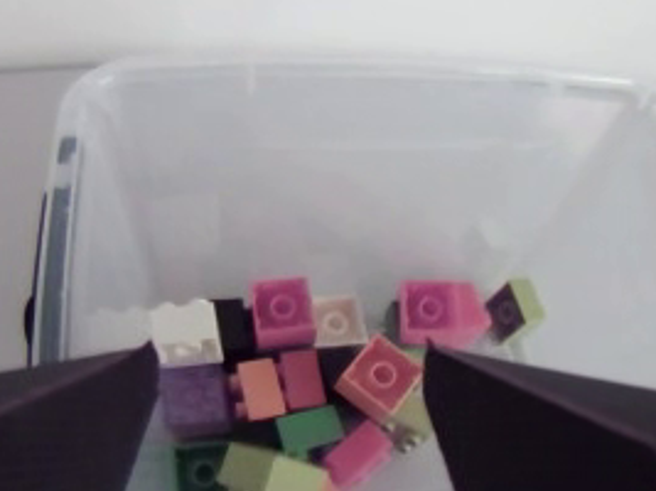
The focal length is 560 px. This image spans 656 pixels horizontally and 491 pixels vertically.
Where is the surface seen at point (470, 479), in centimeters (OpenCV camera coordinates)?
(2.5, 4.0, 8.7)

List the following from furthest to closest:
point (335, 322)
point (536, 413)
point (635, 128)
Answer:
point (335, 322) > point (635, 128) > point (536, 413)

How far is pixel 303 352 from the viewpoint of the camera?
29.3cm

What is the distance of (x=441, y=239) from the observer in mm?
314

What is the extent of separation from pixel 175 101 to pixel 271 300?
0.134 m

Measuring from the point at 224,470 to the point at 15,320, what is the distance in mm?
171

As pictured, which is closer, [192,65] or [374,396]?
[192,65]

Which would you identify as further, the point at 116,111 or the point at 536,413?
the point at 116,111

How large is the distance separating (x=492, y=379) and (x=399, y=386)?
0.202 metres

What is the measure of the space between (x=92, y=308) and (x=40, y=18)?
0.352 meters

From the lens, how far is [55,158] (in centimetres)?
17.1

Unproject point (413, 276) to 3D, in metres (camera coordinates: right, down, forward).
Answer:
(0.052, 0.019, 0.334)

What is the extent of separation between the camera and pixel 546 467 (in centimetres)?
6.6

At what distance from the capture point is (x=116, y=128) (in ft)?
0.637

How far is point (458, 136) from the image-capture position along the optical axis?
24.5 cm

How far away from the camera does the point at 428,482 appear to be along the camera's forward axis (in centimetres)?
29.6

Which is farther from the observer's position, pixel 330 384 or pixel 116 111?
pixel 330 384

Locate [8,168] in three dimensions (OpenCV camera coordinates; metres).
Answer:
(-0.240, -0.056, 0.367)

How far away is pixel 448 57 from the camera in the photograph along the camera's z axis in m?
0.509

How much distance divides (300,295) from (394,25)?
290 mm

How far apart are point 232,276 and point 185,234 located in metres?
0.046

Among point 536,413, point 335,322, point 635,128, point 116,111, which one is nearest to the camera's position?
point 536,413

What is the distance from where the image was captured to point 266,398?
10.73 inches
